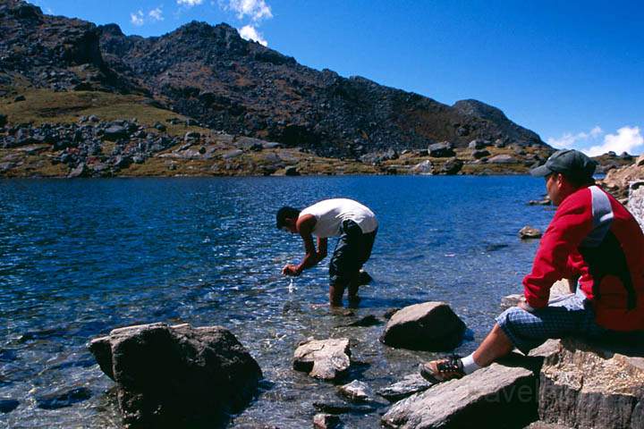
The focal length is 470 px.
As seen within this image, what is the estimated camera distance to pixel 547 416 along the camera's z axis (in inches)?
271

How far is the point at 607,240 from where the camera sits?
616 cm

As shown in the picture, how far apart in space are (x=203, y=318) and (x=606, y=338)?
11592mm

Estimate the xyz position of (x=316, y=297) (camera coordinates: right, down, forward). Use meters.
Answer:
(-0.21, 3.04, 17.16)

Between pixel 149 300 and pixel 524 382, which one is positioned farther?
pixel 149 300

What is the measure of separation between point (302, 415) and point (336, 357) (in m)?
2.06

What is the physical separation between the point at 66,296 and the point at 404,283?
528 inches

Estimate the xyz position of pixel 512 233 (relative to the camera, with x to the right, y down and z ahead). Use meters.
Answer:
(14.85, 1.50, 36.47)

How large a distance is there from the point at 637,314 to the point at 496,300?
1064 centimetres

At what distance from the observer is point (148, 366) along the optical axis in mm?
8375

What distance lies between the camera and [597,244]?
6223 millimetres

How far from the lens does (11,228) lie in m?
37.9

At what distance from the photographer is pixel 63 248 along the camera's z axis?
28.9m

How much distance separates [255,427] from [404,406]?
2.64 m

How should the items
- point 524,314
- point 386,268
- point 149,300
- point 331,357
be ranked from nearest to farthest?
point 524,314, point 331,357, point 149,300, point 386,268

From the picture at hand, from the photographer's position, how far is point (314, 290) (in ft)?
59.5

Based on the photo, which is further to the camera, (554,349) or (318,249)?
(318,249)

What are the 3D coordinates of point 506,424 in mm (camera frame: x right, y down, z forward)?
(2882, 3273, 7285)

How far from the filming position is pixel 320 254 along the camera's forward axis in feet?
48.1

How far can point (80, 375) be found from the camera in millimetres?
10539

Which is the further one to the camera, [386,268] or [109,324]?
[386,268]

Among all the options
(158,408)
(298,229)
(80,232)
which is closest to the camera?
(158,408)

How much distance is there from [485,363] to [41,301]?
16.0 metres
